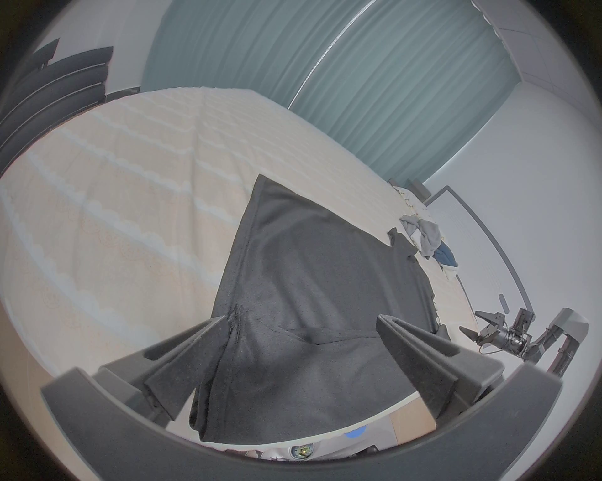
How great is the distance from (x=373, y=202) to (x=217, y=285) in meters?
0.631

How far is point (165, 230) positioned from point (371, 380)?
0.909 ft

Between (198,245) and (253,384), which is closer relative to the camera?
(253,384)

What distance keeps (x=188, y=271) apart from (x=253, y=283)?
0.207 feet

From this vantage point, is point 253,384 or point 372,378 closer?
point 253,384

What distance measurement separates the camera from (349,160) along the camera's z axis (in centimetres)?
86.2

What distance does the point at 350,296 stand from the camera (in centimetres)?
21.3

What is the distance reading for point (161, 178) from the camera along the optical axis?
0.524ft

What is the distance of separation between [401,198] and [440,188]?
71.5 centimetres

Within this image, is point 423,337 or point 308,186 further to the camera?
point 308,186

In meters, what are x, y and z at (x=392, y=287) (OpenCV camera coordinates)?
(0.184, 0.095, 0.289)

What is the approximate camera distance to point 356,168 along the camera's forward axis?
2.769 feet

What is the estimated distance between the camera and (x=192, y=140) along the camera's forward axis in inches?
8.97

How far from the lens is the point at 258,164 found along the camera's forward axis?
30.0 centimetres

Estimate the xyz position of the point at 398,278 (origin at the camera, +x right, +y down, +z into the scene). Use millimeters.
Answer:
(222, 87, 327)

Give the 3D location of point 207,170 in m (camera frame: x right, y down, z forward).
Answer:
(-0.140, -0.106, 0.214)

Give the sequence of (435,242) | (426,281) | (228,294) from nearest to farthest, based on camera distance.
(228,294) → (426,281) → (435,242)

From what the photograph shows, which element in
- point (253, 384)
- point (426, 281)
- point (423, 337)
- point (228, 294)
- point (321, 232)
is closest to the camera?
point (423, 337)

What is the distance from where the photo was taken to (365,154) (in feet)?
4.741

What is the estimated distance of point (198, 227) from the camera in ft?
0.524

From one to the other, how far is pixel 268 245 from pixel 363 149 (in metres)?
1.654

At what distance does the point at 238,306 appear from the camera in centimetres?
13.5

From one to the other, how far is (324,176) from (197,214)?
0.385 m
